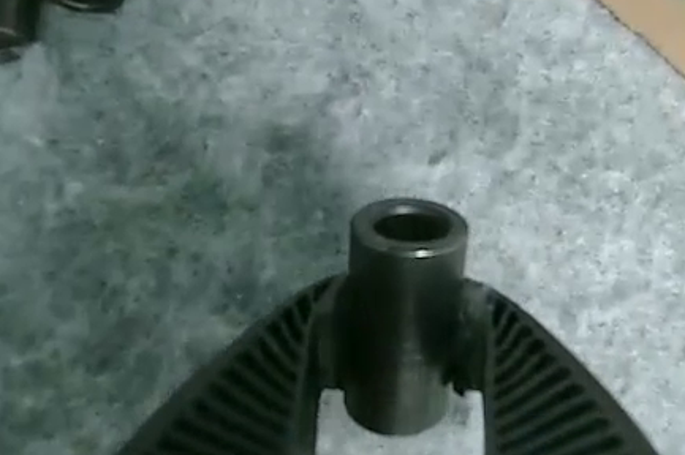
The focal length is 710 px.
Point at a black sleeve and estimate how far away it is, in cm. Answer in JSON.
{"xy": [408, 259], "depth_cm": 10.8}
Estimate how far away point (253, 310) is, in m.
0.155
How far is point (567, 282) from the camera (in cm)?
17.6
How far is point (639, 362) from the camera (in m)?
0.174
